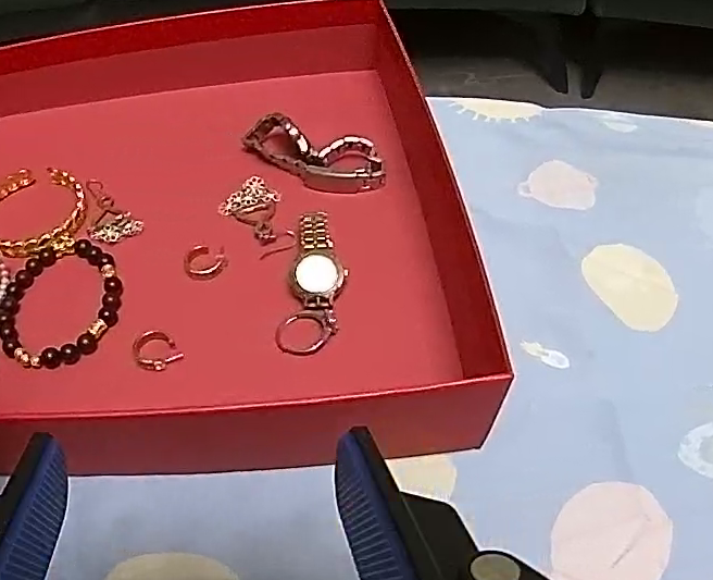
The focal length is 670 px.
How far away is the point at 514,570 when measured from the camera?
0.084 m

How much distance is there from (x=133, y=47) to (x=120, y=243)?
0.124 meters

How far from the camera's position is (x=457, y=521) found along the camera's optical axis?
0.322ft

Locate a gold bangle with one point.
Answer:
[23, 247]

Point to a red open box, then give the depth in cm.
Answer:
[185, 426], 19.5 cm

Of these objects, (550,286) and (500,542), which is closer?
(500,542)

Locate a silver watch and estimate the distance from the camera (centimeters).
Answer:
[311, 153], 31.6 centimeters

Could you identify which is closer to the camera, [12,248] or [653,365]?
[653,365]

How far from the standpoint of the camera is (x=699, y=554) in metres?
0.207

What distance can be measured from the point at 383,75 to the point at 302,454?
0.226 m

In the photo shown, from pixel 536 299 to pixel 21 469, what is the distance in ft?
0.730

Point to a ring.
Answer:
[299, 331]

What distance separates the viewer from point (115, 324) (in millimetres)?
267

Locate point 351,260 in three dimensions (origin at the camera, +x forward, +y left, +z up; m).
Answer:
(0.290, 0.002, 0.013)

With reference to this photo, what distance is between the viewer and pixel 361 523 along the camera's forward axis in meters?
0.110

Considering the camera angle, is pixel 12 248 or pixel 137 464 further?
pixel 12 248

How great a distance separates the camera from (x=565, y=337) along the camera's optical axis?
265mm

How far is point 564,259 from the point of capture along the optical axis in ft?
0.951

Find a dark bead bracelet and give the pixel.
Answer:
(113, 287)

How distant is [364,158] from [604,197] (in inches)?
4.81

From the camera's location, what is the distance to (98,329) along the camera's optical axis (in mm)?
260

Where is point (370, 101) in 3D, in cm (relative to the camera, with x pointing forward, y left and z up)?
(35.8, -1.0, 10.2)

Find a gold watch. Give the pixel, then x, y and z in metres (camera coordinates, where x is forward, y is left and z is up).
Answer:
(314,271), at (0.272, 0.017, 0.008)
